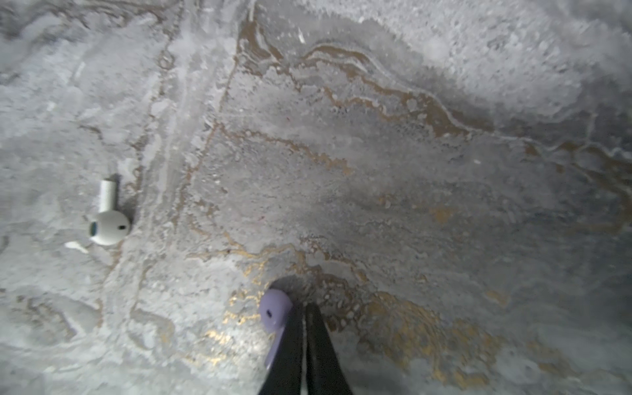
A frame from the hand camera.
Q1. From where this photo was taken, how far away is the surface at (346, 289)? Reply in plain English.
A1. Looking through the camera, the surface at (346, 289) is about 0.103 m away.

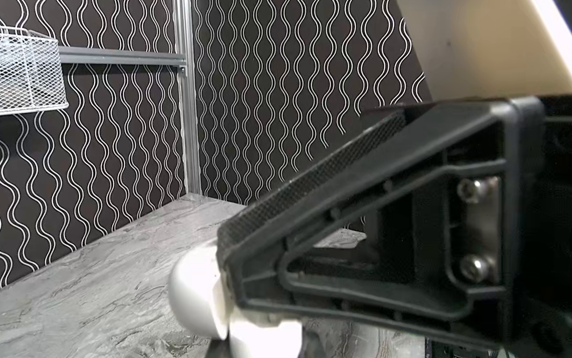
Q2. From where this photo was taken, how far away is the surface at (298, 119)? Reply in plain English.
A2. Looking through the camera, the surface at (298, 119) is about 0.835 m away.

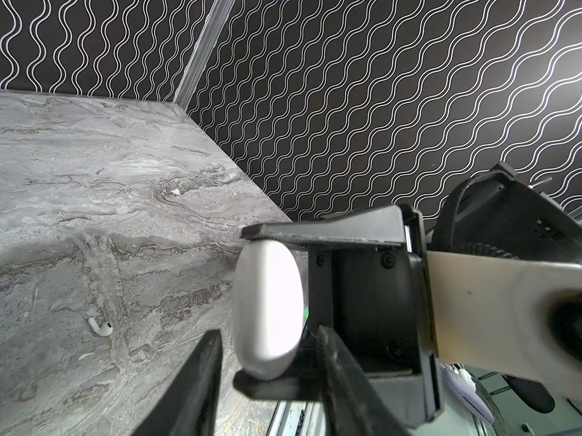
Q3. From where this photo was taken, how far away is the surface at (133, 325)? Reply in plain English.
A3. Looking through the camera, the surface at (133, 325) is about 0.326 m away.

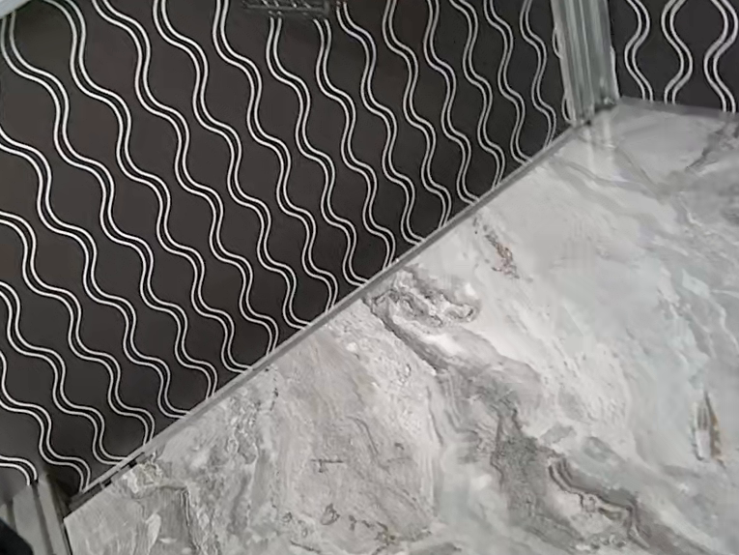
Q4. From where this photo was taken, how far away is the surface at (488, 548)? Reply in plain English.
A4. Looking through the camera, the surface at (488, 548) is about 0.451 m away.

